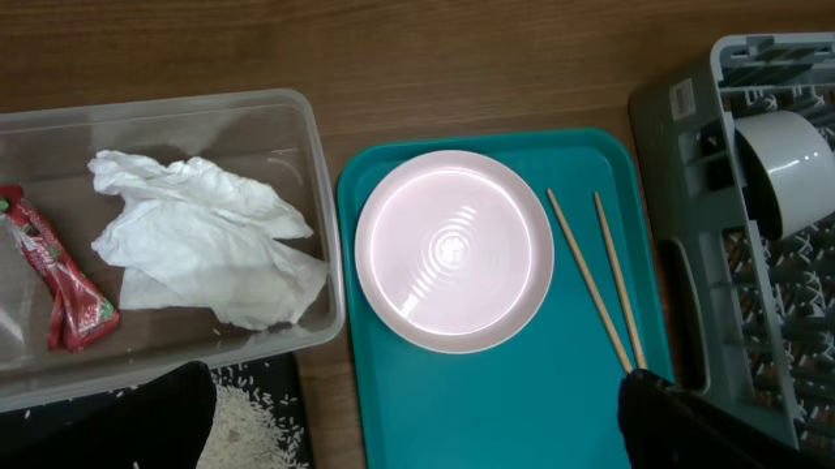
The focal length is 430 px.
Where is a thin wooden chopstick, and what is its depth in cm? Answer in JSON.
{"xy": [557, 210], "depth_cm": 43.2}
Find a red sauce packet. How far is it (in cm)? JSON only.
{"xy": [85, 314], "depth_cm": 33.3}
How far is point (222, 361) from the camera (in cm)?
28.5
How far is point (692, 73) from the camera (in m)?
0.385
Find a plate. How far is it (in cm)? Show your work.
Location: (453, 245)
Edges: (454, 150), (454, 352)
Size in pixels = 352 − 150 = 202 px
True size ≈ 18.5 cm
Depth = focal length × true size ÷ size in pixels = 430 × 18.5 ÷ 202 = 39.4 cm
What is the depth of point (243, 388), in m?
0.360
